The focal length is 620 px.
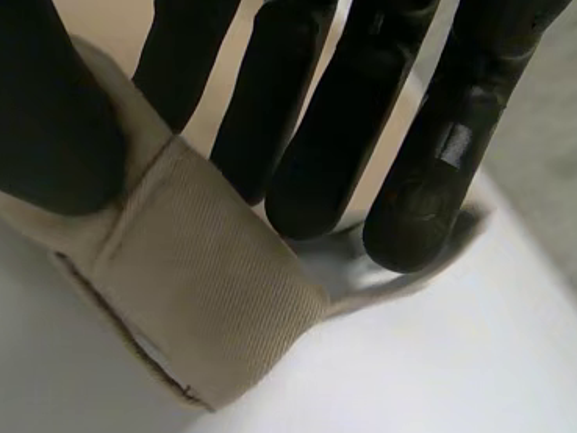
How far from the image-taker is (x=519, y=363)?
443mm

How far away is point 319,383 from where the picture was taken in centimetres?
27.0

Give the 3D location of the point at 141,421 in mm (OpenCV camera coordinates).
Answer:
(-48, 67, 193)

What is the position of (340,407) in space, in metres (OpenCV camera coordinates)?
(0.022, 0.084, 0.270)

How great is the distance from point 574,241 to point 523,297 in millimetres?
149

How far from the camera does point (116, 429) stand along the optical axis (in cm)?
18.5

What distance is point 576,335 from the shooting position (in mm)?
580

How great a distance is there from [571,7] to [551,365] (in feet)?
1.160

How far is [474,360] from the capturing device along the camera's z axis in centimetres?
39.4

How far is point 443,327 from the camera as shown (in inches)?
15.33

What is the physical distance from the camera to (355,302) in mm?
328

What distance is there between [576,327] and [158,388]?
49.7 centimetres

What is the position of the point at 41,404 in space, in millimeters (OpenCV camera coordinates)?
(-73, 56, 172)

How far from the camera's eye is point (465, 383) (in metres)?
0.365

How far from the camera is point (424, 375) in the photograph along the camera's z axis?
338 millimetres
